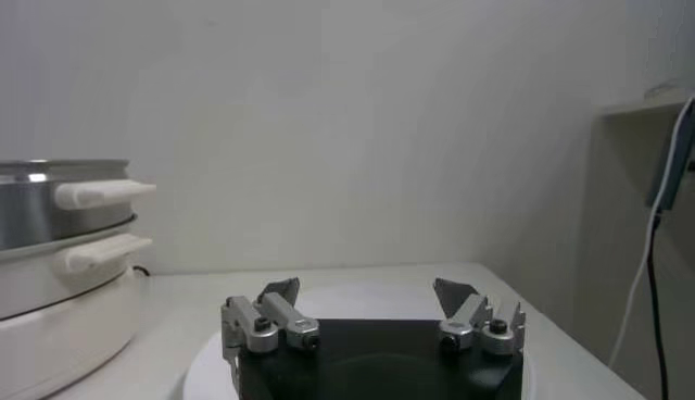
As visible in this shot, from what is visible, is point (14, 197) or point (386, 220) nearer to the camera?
point (14, 197)

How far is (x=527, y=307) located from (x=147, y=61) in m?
0.757

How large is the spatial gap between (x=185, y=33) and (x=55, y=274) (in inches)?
19.06

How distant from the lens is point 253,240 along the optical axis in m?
0.682

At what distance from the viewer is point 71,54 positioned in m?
0.651

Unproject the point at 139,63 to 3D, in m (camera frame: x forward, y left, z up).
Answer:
(0.649, 0.390, 0.254)

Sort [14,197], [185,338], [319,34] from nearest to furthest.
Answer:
[14,197] < [185,338] < [319,34]

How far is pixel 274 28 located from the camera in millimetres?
626

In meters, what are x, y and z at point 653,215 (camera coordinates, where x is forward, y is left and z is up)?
(0.448, -0.384, -0.018)

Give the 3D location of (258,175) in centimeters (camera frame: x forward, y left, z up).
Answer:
(66.6, 17.3, 4.9)

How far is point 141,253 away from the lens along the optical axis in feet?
2.243

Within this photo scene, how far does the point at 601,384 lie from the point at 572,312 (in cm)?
44.1

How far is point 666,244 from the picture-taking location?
68.3 centimetres

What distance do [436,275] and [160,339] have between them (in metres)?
0.434

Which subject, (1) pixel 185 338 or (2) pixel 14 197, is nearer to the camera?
(2) pixel 14 197

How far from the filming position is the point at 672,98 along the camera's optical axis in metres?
0.502

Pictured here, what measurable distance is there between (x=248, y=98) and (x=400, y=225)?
36.8 centimetres

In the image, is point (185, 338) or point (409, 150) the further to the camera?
point (409, 150)

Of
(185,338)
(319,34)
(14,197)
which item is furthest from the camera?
(319,34)

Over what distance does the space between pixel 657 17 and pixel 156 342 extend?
0.946 meters

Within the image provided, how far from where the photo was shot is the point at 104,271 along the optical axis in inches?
14.83

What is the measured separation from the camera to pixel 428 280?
60.5 cm

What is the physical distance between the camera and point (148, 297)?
0.583 m
